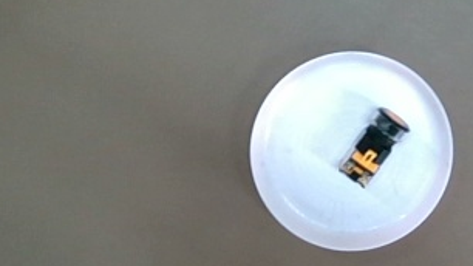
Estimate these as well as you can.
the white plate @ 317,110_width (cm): 19
